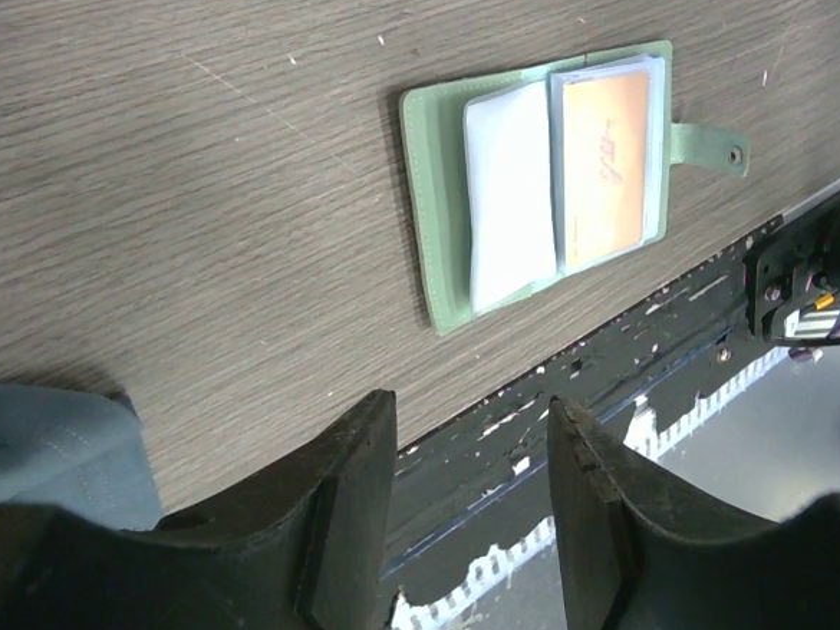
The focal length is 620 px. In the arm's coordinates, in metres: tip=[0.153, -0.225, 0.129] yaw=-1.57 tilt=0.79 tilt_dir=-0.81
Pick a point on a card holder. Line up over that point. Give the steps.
Card holder: pixel (705, 145)
Spot straight below the gripper: (291, 287)
Gap right in the picture ≈ 0.224 m
Gap up in the picture ≈ 0.044 m
Picture right, in the arm's axes = (cos(yaw), sin(yaw)) = (cos(-1.57), sin(-1.57)) = (0.001, -1.000)
Picture up, in the arm's axes = (-sin(yaw), cos(yaw)) = (1.000, 0.001)
Move = gap right * picture right + gap up * picture up = 0.224 * (0.001, -1.000) + 0.044 * (1.000, 0.001) = (0.044, -0.224) m
New position = tip + move = (0.153, -0.225) + (0.044, -0.224) = (0.197, -0.449) m
Distance to move = sqrt(0.044^2 + (-0.224)^2) = 0.228 m
Already lined up (within 0.02 m)? 0.228 >= 0.02, so no
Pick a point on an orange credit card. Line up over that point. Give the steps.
Orange credit card: pixel (603, 127)
Spot straight below the gripper: (291, 287)
Gap right in the picture ≈ 0.147 m
Gap up in the picture ≈ 0.055 m
Picture right, in the arm's axes = (cos(yaw), sin(yaw)) = (cos(-1.57), sin(-1.57)) = (0.001, -1.000)
Picture up, in the arm's axes = (-sin(yaw), cos(yaw)) = (1.000, 0.001)
Move = gap right * picture right + gap up * picture up = 0.147 * (0.001, -1.000) + 0.055 * (1.000, 0.001) = (0.055, -0.147) m
New position = tip + move = (0.153, -0.225) + (0.055, -0.147) = (0.208, -0.372) m
Distance to move = sqrt(0.055^2 + (-0.147)^2) = 0.157 m
Already lined up (within 0.02 m)? 0.157 >= 0.02, so no
